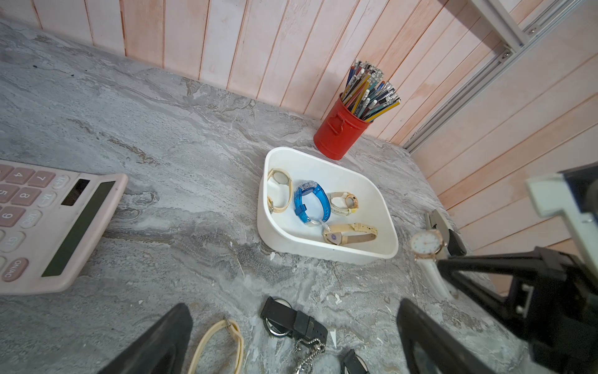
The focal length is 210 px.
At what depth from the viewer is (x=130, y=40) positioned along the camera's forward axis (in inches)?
15.98

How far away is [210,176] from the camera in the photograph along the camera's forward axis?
0.33m

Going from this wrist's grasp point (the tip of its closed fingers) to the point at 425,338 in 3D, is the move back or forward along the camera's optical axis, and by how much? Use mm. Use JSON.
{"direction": "back", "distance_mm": 20}

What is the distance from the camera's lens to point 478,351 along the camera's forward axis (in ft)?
1.26

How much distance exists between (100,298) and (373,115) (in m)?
0.49

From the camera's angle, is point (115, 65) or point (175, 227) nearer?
point (175, 227)

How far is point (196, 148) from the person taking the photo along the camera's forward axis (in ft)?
1.15

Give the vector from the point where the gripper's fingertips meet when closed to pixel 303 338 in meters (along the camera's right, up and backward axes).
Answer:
(0.012, -0.110, -0.150)

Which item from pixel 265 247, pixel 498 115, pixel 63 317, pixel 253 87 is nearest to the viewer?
pixel 63 317

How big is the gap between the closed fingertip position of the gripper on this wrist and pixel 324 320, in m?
0.23

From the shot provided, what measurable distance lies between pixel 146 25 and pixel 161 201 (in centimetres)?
34.2

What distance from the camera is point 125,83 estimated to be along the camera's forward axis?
360mm

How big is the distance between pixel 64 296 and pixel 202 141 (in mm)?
250

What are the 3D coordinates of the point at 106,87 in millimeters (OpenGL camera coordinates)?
(-303, 158, -339)

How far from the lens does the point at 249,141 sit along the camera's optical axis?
418mm

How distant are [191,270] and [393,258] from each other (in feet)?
1.20

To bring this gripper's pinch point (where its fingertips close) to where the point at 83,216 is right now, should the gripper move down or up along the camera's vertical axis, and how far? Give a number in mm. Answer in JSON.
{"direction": "up", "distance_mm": 28}

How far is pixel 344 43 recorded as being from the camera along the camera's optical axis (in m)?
0.50

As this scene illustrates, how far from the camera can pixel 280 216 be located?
0.35 meters

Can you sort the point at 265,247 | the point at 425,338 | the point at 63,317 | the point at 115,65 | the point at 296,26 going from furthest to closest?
the point at 296,26
the point at 115,65
the point at 265,247
the point at 63,317
the point at 425,338

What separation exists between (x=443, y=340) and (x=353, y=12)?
575 mm

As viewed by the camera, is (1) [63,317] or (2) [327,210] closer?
(1) [63,317]

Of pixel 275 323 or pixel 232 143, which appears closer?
pixel 275 323

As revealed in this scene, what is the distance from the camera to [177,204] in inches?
11.26

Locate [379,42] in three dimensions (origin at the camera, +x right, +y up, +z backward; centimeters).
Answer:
(21.2, 34.6, -51.9)

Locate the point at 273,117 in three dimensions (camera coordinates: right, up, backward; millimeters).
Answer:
(-47, 163, -499)

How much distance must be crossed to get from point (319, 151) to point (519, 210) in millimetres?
563
